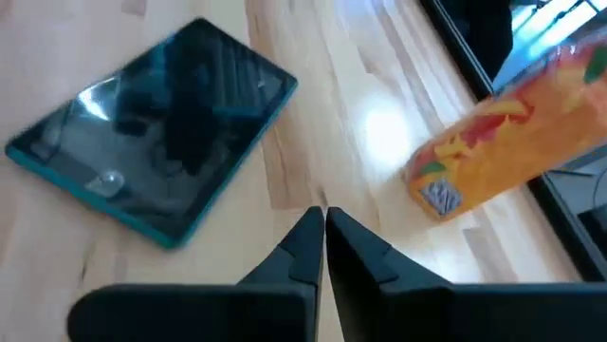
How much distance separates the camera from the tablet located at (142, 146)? About 20.0 cm.
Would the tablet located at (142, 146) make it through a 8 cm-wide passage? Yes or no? No.
